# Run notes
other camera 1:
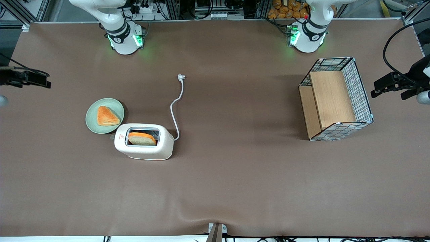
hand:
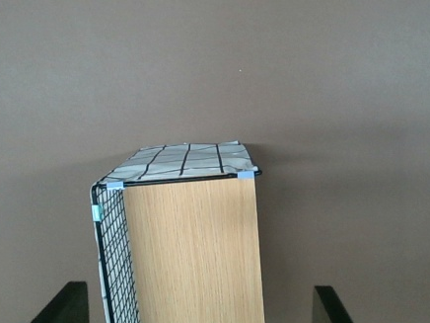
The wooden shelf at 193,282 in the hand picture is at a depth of 410 mm.
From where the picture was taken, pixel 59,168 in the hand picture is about 561 mm away.
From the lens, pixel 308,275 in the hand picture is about 587 mm away.
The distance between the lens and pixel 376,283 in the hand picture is 589 mm.
